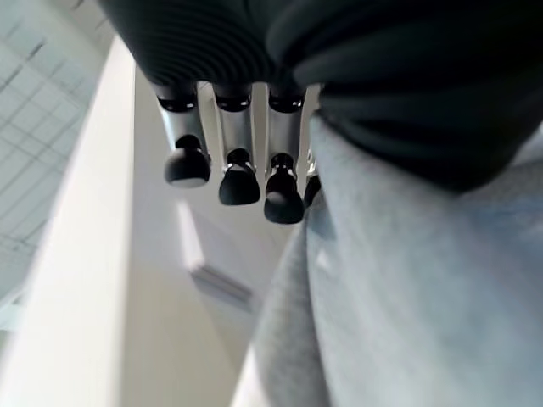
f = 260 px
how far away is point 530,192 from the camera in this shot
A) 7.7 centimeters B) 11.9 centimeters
A)
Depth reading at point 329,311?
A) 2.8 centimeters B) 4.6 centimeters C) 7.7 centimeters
C)
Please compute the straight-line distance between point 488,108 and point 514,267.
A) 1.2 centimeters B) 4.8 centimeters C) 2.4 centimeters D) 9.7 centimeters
B)
